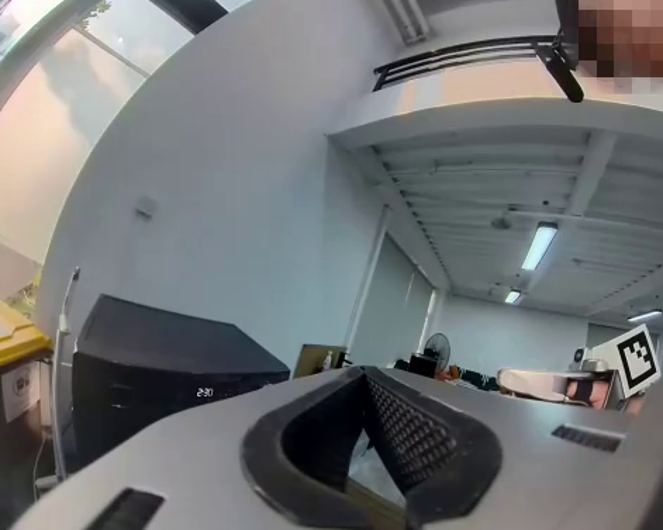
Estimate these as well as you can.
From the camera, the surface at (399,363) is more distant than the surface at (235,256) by 2.80 m.
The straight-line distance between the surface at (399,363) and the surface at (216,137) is 4.61 m.
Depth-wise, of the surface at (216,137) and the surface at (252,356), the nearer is the surface at (252,356).
